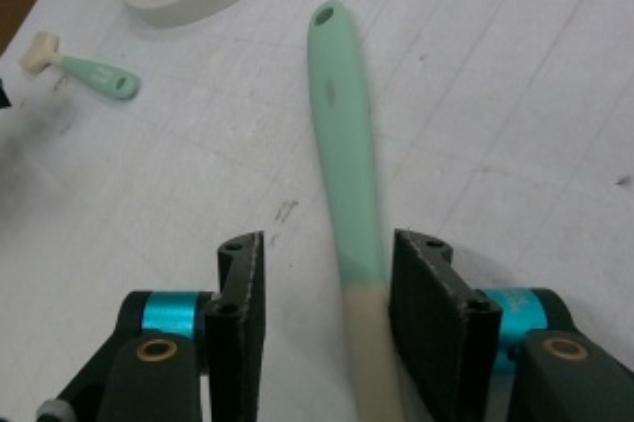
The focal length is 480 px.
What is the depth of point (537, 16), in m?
0.12
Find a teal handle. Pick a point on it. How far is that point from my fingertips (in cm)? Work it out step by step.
Where the fingertips would meet: pixel (319, 281), depth ≈ 11.2 cm
Teal handle: pixel (340, 107), depth ≈ 14.1 cm
Forward = object depth − fingertip depth = 14.1 − 11.2 = 2.9 cm
Right of the fingertips ≈ 0.9 cm
Down from the fingertips ≈ -5.0 cm
Total distance = √(forward² + right² + down²) = √(2.9² + 0.9² + (-5.0)²) = 5.8 cm
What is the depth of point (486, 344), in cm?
6.6
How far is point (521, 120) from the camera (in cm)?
10.9
